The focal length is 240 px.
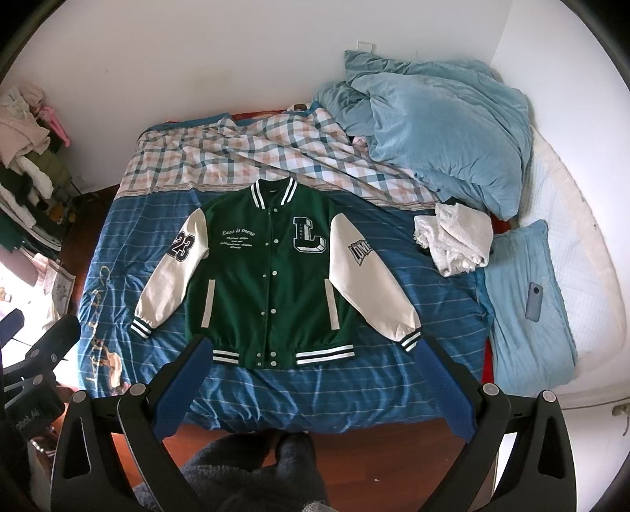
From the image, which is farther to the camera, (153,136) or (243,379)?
(153,136)

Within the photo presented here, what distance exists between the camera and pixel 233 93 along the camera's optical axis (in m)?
0.978

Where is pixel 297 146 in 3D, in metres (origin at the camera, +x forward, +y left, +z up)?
(0.909, 0.070, 0.494)

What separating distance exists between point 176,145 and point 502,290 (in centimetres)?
153.6

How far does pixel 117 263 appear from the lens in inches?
27.19

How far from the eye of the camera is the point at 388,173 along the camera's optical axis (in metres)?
0.854

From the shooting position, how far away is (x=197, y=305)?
2.156 ft

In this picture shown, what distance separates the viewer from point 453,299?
2.319ft

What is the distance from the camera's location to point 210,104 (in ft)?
3.314

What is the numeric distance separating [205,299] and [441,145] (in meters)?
0.905

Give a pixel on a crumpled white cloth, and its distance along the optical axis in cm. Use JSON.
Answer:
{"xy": [453, 244], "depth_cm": 67.9}

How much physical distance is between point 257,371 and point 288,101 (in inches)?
49.59

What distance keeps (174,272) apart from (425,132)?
37.67 inches

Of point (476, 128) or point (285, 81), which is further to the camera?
point (285, 81)

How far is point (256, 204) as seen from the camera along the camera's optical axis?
826 mm

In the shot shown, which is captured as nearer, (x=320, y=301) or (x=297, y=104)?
(x=320, y=301)

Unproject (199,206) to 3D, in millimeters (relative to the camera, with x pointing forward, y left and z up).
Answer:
(826, 436, 228)

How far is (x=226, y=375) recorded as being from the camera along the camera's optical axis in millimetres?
583
